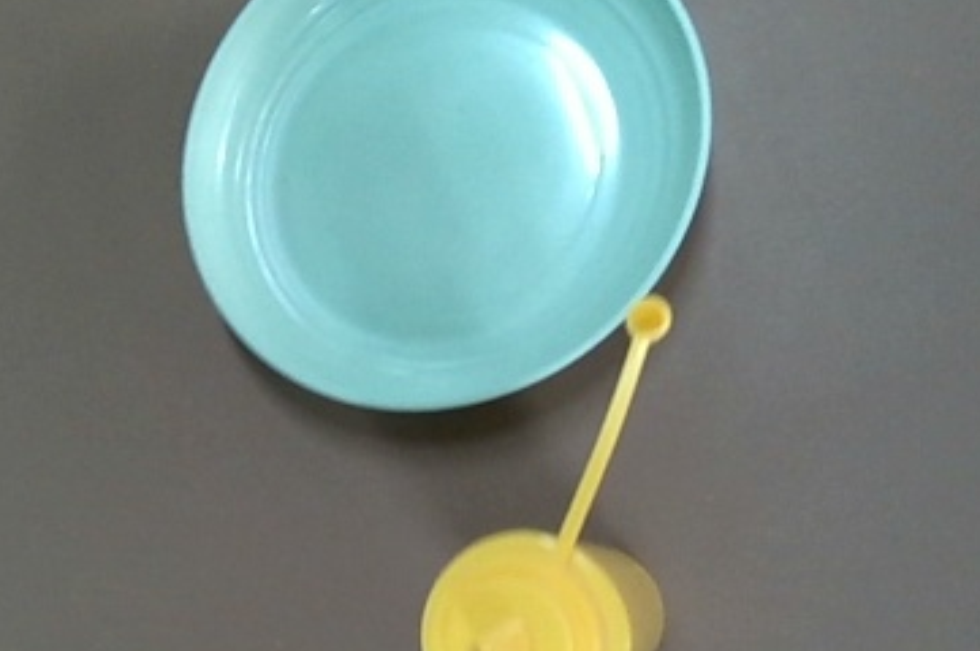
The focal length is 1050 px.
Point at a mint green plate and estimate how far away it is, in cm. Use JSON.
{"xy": [449, 142], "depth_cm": 40.3}
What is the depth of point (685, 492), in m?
0.362
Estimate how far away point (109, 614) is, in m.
0.424
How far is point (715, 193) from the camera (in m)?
0.374
